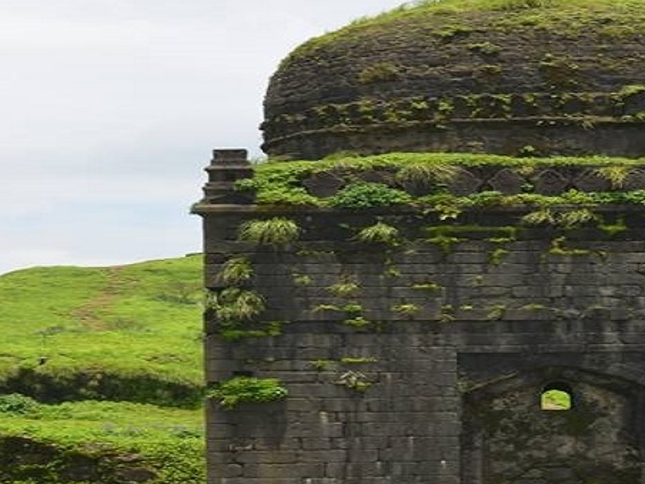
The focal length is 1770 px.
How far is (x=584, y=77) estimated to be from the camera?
20.1 m

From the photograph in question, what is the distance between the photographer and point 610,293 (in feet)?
60.4

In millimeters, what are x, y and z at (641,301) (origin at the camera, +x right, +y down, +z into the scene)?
(3344, 629, 18367)

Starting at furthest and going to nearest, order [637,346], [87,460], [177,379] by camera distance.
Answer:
1. [177,379]
2. [87,460]
3. [637,346]

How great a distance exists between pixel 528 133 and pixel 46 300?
44949 millimetres

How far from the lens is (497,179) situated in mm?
18766

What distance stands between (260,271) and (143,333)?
3287cm

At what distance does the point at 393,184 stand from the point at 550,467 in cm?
346

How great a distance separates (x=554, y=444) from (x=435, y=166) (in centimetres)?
324

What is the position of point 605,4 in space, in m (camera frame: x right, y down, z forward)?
(3.37, -2.84, 20.94)

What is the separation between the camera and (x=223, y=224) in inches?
742

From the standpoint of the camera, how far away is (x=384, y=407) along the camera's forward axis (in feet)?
60.5

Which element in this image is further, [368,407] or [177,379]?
[177,379]

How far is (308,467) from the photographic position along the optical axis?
725 inches

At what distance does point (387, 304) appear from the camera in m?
18.6

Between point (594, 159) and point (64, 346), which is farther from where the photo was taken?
point (64, 346)

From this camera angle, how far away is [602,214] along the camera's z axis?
18504mm

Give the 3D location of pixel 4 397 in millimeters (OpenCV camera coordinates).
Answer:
(-6502, 3215, 37502)

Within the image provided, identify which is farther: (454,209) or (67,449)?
(67,449)

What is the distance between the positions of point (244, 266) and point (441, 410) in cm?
253

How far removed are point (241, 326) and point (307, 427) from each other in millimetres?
1254

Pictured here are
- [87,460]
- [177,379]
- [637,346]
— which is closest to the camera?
[637,346]

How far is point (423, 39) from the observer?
20.8 m
